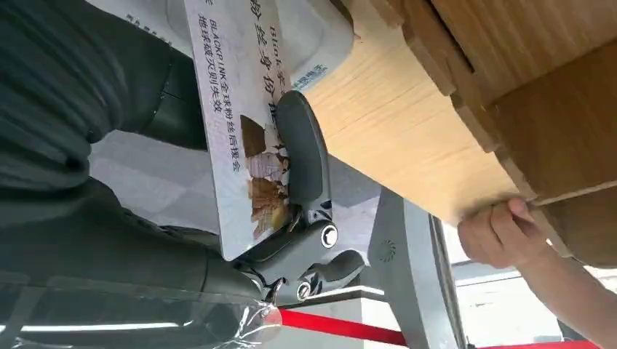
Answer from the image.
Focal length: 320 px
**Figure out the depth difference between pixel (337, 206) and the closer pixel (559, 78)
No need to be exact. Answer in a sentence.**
From the viewpoint, pixel (337, 206) is farther than pixel (559, 78) by approximately 2117 mm.

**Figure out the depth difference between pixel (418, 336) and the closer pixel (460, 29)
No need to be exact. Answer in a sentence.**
From the viewpoint, pixel (418, 336) is farther than pixel (460, 29) by approximately 958 mm.

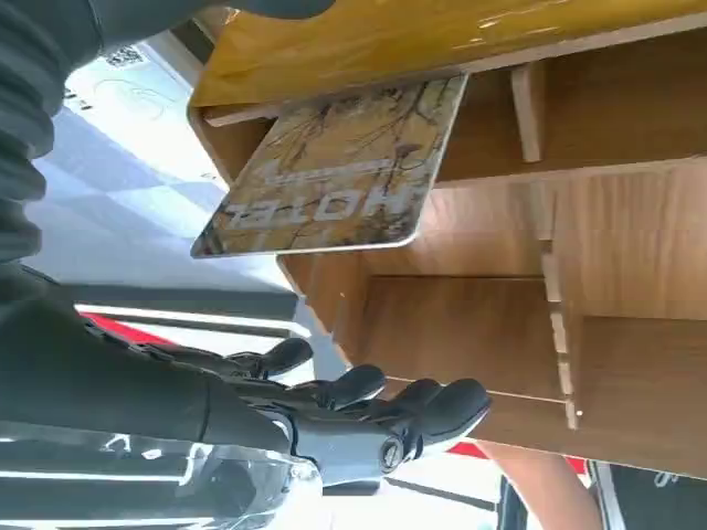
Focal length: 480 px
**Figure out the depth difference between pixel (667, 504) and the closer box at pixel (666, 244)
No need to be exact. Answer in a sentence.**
From the viewpoint, pixel (667, 504) is farther than the box at pixel (666, 244) by approximately 538 mm.

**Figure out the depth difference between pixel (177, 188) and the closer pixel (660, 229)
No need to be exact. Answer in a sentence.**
From the viewpoint, pixel (177, 188) is farther than pixel (660, 229) by approximately 2070 mm.

